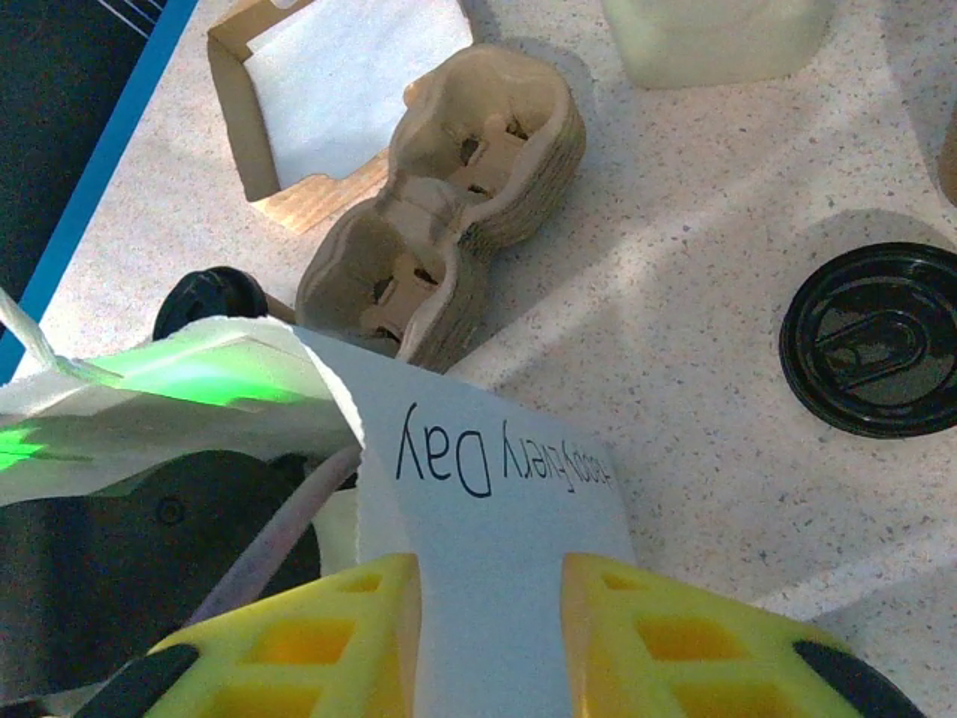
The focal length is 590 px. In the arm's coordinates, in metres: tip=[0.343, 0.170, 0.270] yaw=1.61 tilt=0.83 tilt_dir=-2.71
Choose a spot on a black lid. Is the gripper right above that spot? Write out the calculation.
Black lid: at (869, 332)
Where the gripper would land: (672, 548)
Offset right in the picture ≈ 0.106 m
Offset up in the picture ≈ 0.100 m
Picture right, in the arm's axes = (cos(yaw), sin(yaw)) = (cos(1.61), sin(1.61)) = (-0.039, 0.999)
Picture up, in the arm's axes = (-sin(yaw), cos(yaw)) = (-0.999, -0.039)
Move = offset right * picture right + offset up * picture up = 0.106 * (-0.039, 0.999) + 0.100 * (-0.999, -0.039) = (-0.104, 0.102) m
New position = tip + move = (0.343, 0.170) + (-0.104, 0.102) = (0.239, 0.272) m
Distance to move = sqrt((-0.104)^2 + 0.102^2) = 0.146 m
Lined up (within 0.02 m)? 0.146 >= 0.02, so no
